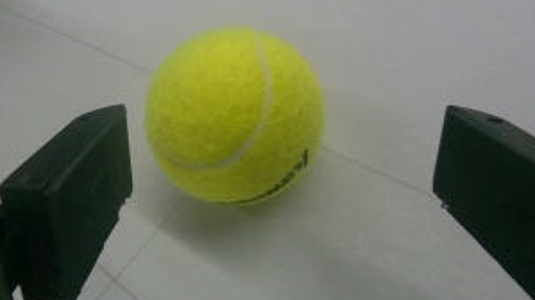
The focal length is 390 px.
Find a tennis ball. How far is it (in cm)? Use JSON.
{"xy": [235, 99], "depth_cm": 12.2}
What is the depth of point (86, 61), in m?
0.248
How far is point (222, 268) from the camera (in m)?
0.146
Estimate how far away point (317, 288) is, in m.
0.136
